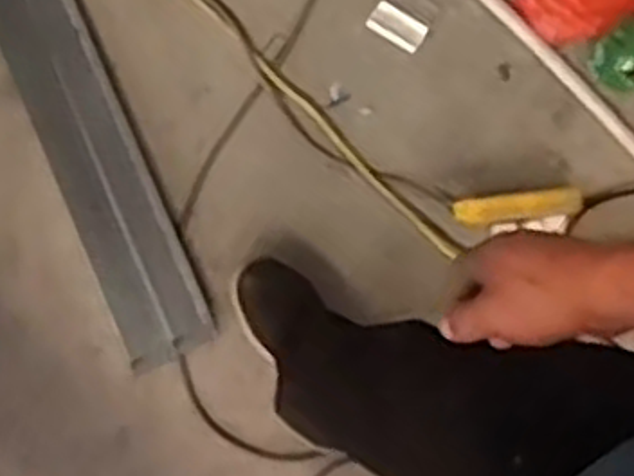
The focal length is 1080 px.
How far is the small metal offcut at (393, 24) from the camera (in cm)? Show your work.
Opposite edges: (371, 10), (423, 42)
True span ≈ 8.4 cm
Span in the image = sqrt((423 - 371)^2 + (42 - 10)^2) = 61 px
Distance = focal length * true span / span in the image = 1080 * 8.4 / 61 = 148.7 cm
